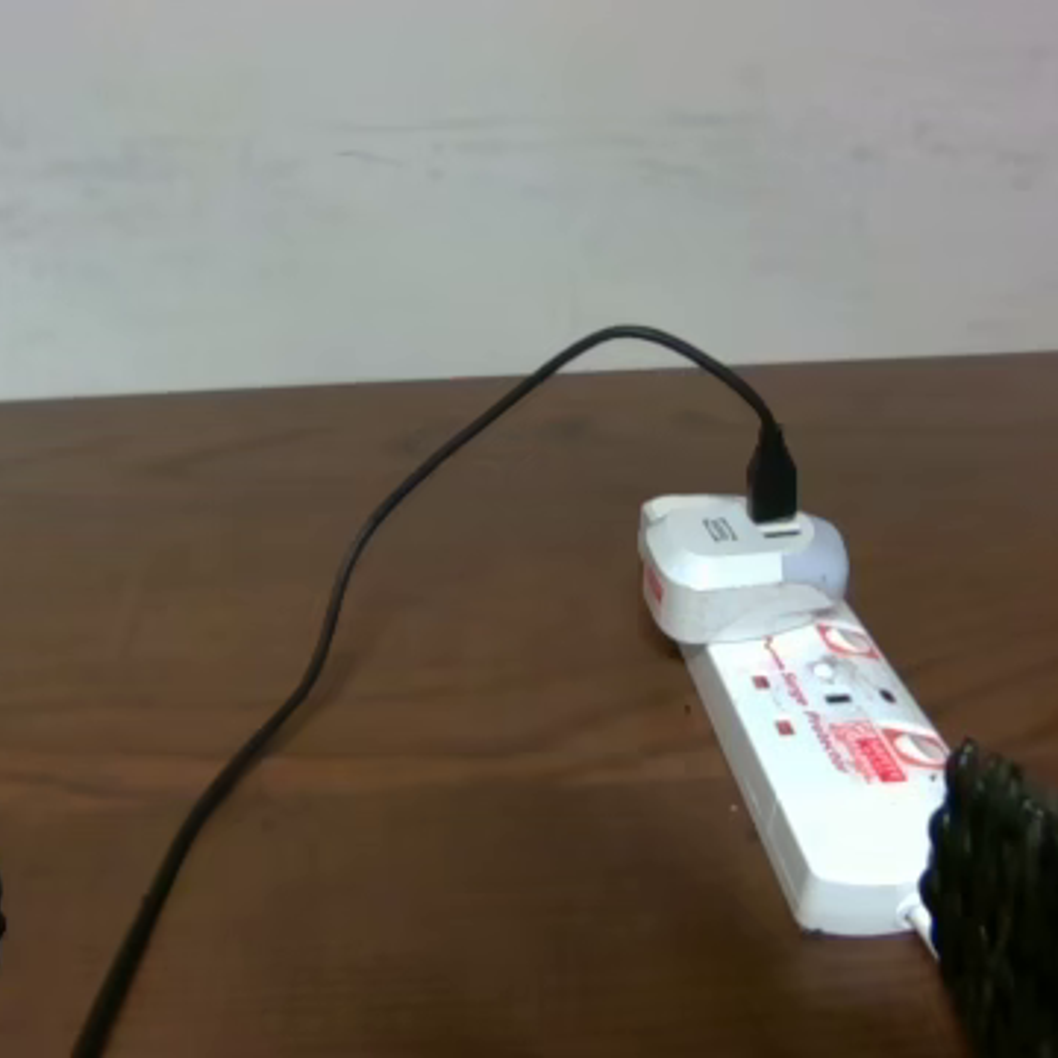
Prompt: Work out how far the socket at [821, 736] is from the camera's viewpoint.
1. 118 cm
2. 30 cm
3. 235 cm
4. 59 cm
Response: 2. 30 cm

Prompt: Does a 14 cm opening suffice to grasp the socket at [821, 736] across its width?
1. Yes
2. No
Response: 1. Yes

